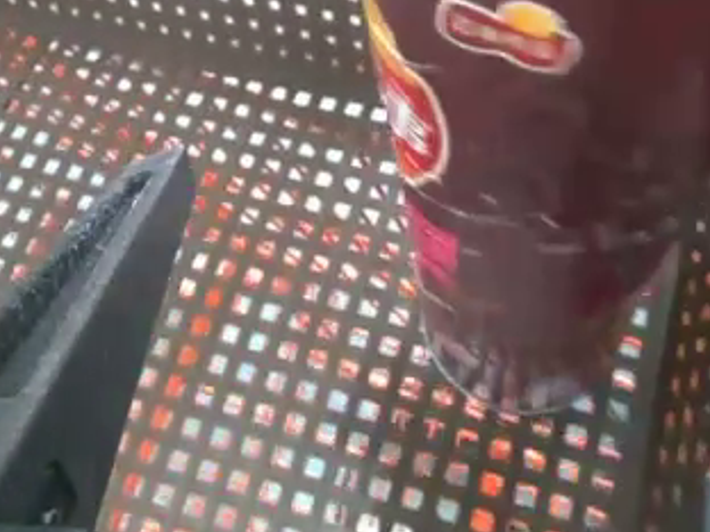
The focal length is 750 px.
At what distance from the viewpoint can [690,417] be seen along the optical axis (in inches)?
8.65

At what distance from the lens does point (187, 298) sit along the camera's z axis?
292 mm

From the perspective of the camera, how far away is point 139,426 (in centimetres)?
27.6

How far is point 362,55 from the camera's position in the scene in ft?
0.960

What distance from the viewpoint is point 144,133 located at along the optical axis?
0.323 metres

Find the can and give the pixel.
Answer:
(572,101)

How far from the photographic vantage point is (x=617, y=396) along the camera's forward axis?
0.823 ft

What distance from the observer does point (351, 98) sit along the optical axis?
30.9 cm
